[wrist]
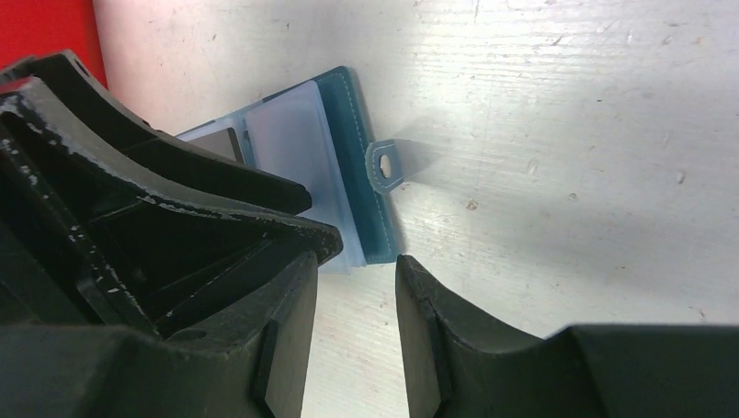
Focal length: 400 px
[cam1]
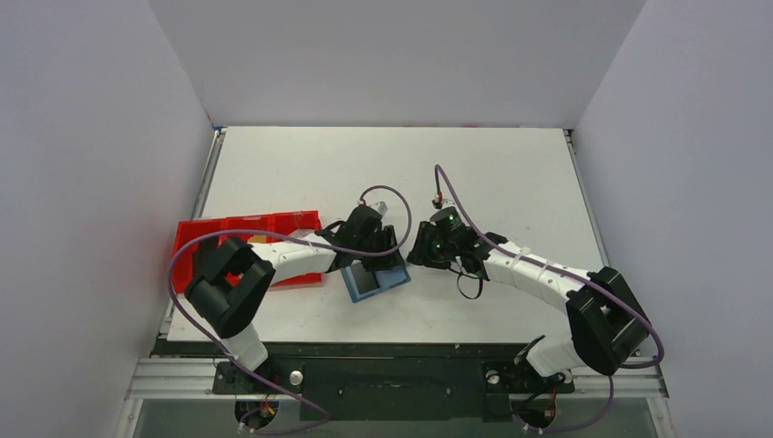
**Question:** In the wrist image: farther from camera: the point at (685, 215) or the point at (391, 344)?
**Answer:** Given the point at (685, 215) and the point at (391, 344), the farther one from the lens is the point at (391, 344).

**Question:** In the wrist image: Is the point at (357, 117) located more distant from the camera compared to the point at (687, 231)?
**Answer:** yes

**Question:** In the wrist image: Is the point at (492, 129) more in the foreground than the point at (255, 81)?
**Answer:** yes

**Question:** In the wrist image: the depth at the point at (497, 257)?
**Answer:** The point at (497, 257) has a depth from the camera of 194mm.

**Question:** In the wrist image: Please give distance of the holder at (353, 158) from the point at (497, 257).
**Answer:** The segment joining the holder at (353, 158) and the point at (497, 257) has a length of 87mm.

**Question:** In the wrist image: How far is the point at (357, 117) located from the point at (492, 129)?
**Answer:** The actual distance between the point at (357, 117) and the point at (492, 129) is close to 67mm.

